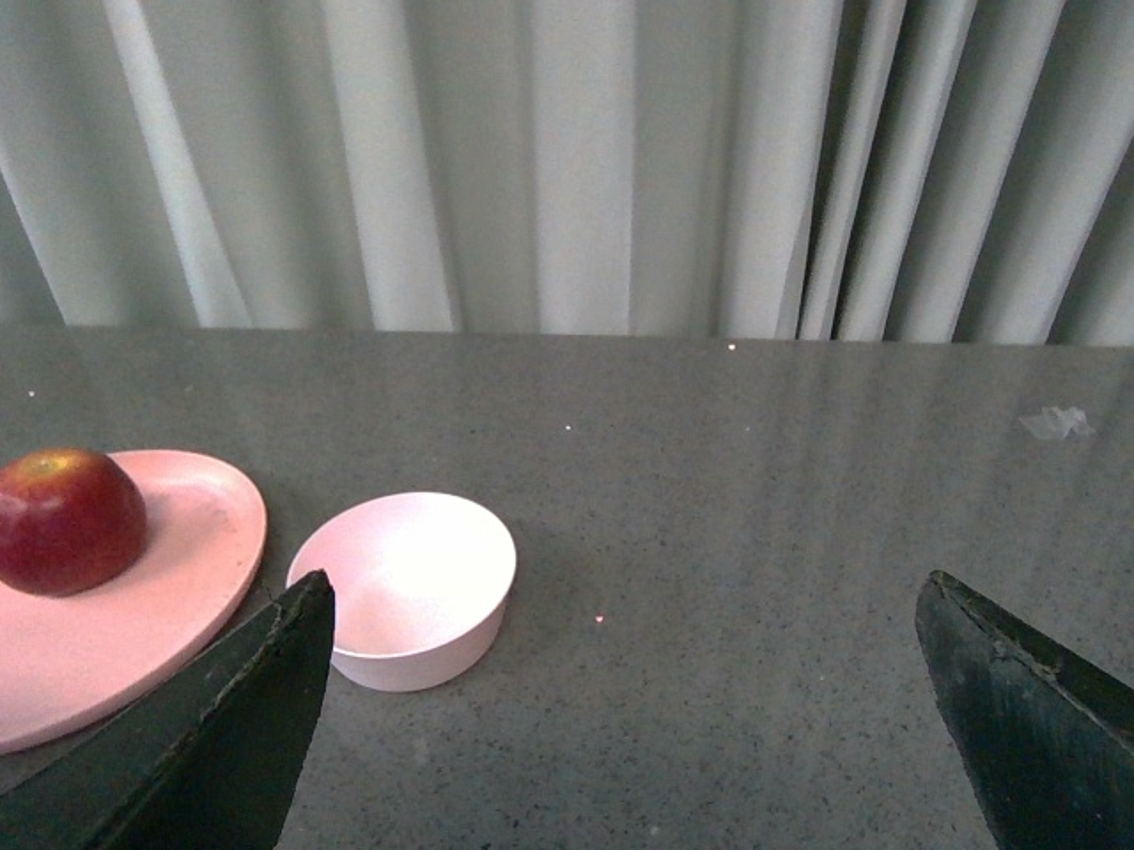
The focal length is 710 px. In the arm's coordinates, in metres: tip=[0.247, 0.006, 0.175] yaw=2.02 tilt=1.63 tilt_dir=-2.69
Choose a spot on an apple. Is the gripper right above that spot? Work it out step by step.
Apple: pixel (68, 519)
Where the gripper would land: below the picture
Offset right in the picture ≈ -0.297 m
Offset up in the picture ≈ 0.252 m
Picture right, in the arm's axes = (cos(yaw), sin(yaw)) = (cos(2.02), sin(2.02)) = (-0.434, 0.901)
Picture up, in the arm's axes = (-sin(yaw), cos(yaw)) = (-0.901, -0.434)
Move = offset right × picture right + offset up × picture up = -0.297 × (-0.434, 0.901) + 0.252 × (-0.901, -0.434) = (-0.098, -0.377) m
New position = tip + move = (0.247, 0.006) + (-0.098, -0.377) = (0.149, -0.371) m
Distance to move = √((-0.098)² + (-0.377)²) = 0.390 m
Lined up (within 0.02 m)? 0.390 ≥ 0.02, so no
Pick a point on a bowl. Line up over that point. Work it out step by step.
Bowl: pixel (406, 587)
Where the gripper would land: below the picture
Offset right in the picture ≈ -0.111 m
Offset up in the picture ≈ 0.255 m
Picture right, in the arm's axes = (cos(yaw), sin(yaw)) = (cos(2.02), sin(2.02)) = (-0.434, 0.901)
Picture up, in the arm's axes = (-sin(yaw), cos(yaw)) = (-0.901, -0.434)
Move = offset right × picture right + offset up × picture up = -0.111 × (-0.434, 0.901) + 0.255 × (-0.901, -0.434) = (-0.182, -0.211) m
New position = tip + move = (0.247, 0.006) + (-0.182, -0.211) = (0.065, -0.205) m
Distance to move = √((-0.182)² + (-0.211)²) = 0.279 m
Already lined up (within 0.02 m)? 0.279 ≥ 0.02, so no
